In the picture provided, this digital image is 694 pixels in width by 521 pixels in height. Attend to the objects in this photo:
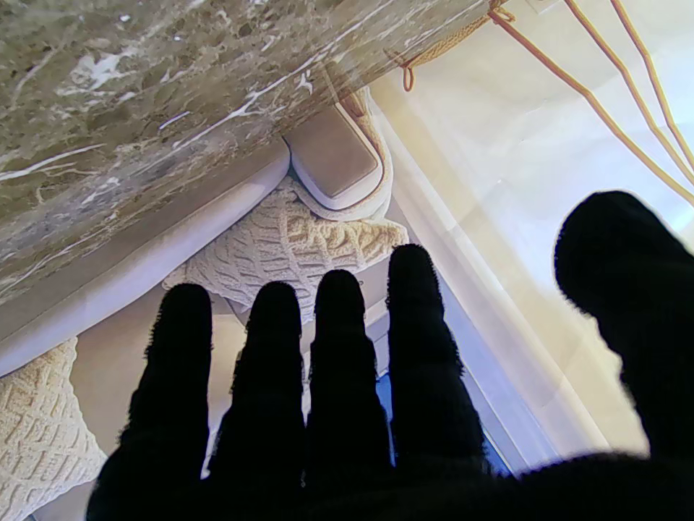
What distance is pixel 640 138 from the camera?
0.53m

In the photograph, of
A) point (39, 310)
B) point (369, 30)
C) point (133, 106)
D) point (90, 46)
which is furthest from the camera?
point (39, 310)

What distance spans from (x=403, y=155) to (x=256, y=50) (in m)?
0.28

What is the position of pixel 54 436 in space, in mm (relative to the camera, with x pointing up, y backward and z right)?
(-211, -455, -351)

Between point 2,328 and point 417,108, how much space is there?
1.984ft

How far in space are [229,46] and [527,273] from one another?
0.42m

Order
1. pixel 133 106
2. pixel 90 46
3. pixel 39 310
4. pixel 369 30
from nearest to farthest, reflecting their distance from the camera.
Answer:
1. pixel 90 46
2. pixel 133 106
3. pixel 369 30
4. pixel 39 310

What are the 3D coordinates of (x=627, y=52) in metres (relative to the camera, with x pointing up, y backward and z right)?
(0.279, -0.538, 0.376)

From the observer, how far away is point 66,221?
1.165 feet

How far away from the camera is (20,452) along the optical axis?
446 mm

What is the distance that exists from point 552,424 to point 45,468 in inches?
23.64

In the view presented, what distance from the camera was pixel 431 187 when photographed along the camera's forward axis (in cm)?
50.8

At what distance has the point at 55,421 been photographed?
0.46 meters

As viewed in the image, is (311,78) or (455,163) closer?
(311,78)

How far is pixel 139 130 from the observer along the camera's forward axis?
0.892 ft

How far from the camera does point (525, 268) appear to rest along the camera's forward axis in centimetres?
50.1

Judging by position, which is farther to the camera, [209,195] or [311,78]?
[209,195]

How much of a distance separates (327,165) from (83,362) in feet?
1.30

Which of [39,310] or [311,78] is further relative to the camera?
[39,310]

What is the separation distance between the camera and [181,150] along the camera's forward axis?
354mm

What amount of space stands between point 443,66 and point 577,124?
192 millimetres

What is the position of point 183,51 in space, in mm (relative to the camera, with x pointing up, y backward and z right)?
(116, -214, -91)

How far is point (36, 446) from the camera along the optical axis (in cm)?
45.0
